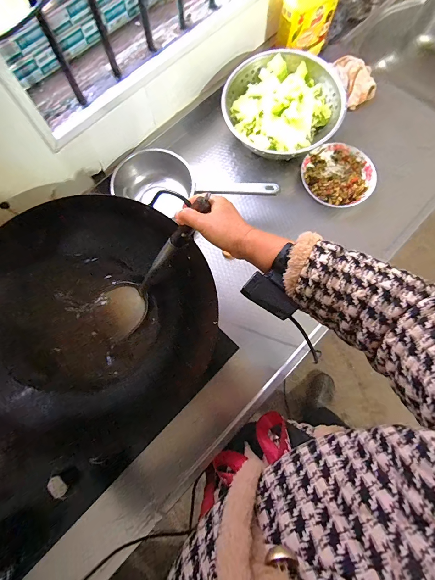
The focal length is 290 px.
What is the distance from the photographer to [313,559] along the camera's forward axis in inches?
7.58

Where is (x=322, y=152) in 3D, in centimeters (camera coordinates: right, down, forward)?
(25.2, -33.0, 70.5)

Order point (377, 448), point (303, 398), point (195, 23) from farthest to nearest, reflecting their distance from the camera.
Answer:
point (303, 398) → point (195, 23) → point (377, 448)

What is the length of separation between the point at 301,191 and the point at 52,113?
546mm

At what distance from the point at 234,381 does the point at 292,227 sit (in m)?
0.502

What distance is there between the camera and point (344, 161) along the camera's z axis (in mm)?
708

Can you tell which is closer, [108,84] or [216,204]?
[216,204]

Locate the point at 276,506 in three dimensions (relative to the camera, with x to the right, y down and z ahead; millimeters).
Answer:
(48, 179, 243)

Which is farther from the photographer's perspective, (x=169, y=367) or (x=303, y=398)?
(x=303, y=398)

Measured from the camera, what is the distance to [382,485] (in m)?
0.208

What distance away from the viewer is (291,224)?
688 mm

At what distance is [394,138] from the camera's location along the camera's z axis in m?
0.772

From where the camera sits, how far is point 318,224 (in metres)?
0.696

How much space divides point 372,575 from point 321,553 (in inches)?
1.19

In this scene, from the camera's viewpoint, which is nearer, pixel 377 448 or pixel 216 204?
pixel 377 448

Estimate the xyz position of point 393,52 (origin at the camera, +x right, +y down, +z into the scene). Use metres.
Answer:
(0.610, -0.821, 1.016)

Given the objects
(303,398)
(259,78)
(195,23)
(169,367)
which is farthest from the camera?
(303,398)

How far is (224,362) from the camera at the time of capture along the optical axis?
571 mm

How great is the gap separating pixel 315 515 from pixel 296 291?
0.212m

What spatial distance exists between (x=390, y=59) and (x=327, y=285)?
116.4 centimetres

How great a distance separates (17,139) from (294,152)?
1.761ft

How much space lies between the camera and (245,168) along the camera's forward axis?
2.378 feet

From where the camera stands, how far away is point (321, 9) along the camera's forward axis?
670 mm
